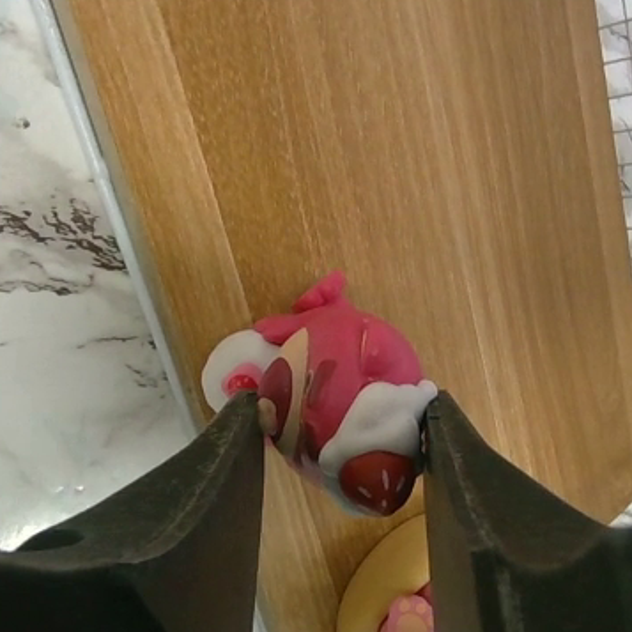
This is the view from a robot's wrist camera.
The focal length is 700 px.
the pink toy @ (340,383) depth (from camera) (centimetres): 13.5
